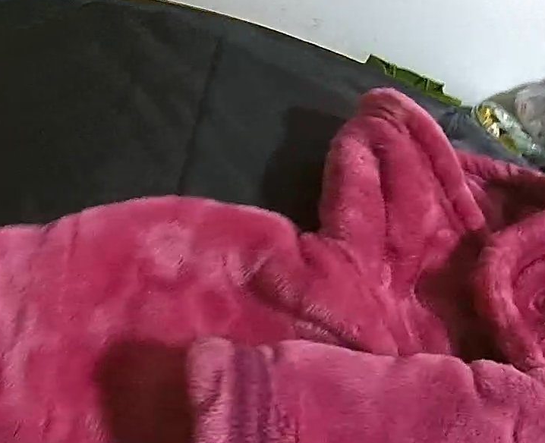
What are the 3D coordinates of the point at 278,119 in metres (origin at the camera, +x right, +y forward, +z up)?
(0.004, 0.250, 0.056)

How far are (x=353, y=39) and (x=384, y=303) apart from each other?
4.630ft

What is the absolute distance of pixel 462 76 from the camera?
148.4cm

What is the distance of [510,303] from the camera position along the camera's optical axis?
0.614ft

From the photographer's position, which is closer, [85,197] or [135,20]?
[85,197]

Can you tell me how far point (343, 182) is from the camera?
19.7cm

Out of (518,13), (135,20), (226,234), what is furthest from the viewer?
(518,13)

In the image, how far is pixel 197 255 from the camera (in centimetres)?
15.8

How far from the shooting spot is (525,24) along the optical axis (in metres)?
1.26

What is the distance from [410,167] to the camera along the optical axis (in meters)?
0.21

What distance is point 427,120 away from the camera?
22.1cm

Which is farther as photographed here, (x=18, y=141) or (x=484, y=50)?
(x=484, y=50)

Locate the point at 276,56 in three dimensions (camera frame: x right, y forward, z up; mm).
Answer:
(5, 277, 103)

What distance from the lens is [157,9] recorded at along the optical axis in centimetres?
26.3

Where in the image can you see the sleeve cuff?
[233,411]

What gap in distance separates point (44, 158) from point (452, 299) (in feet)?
0.63

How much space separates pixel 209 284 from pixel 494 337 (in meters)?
0.12

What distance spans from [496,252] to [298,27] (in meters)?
1.36
